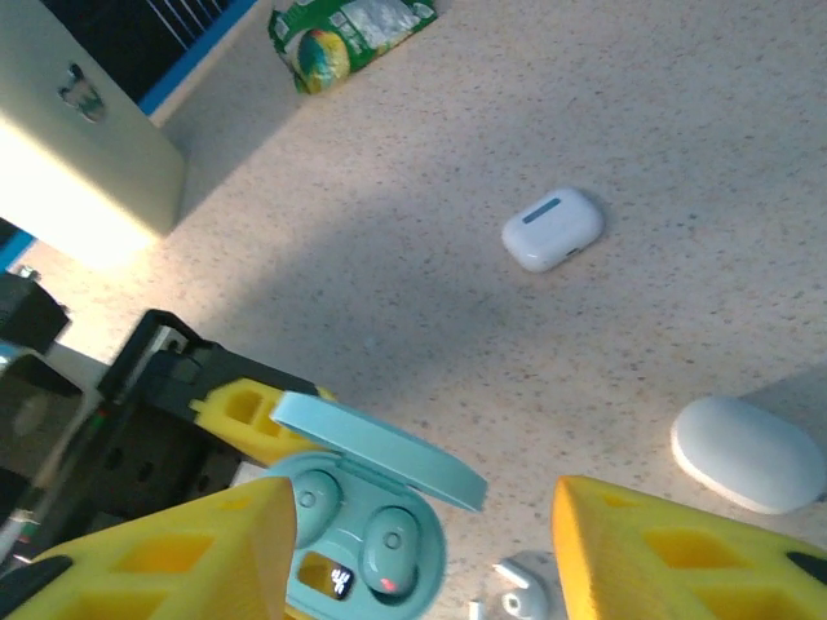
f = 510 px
To push the loose white earbud at (517, 597) away from the gripper, which side of it should your hand go on, left or right, as seen from the camera? left
Would you be wrong to say the small white case at (553, 230) is in neither the centre nor the right of the picture? yes
